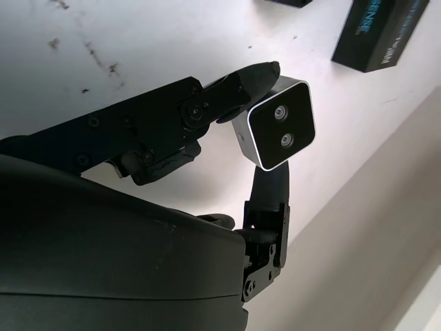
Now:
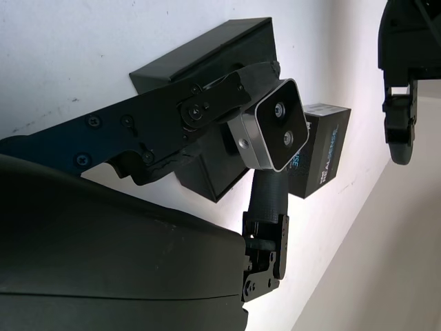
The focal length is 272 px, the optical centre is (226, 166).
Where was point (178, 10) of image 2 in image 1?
out of view
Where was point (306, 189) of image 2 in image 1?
[369, 60]
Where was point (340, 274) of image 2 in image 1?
[348, 199]
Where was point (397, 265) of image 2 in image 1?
[406, 199]
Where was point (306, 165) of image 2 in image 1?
[378, 30]
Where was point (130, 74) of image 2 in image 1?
out of view
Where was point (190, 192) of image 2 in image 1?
[256, 17]
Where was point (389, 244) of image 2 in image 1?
[404, 179]
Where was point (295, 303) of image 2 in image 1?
[308, 207]
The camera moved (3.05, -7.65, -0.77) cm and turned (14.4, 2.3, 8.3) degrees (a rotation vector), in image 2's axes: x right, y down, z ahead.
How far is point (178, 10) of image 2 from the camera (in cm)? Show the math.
Same point in image 1: out of view, so can't triangulate
Depth ≈ 16.0 cm
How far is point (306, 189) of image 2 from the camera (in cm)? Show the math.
Same point in image 1: (369, 60)
Lens distortion: small
Corrected for the turn = (369, 60) rotated by (-14.4, -2.3, -8.3) degrees = (336, 117)
Shift in y = 117 - 189 = -72 px
Pixels from centre = 117 - 166 = -49 px
Depth = (focal length * move down - pixels from centre * move ahead) / shift = (272 * (-7.65) - (-49) * (-0.77)) / (-72) = (-2080.8 - 37.73) / (-72) = -2118.53 / (-72) = 29.4 cm
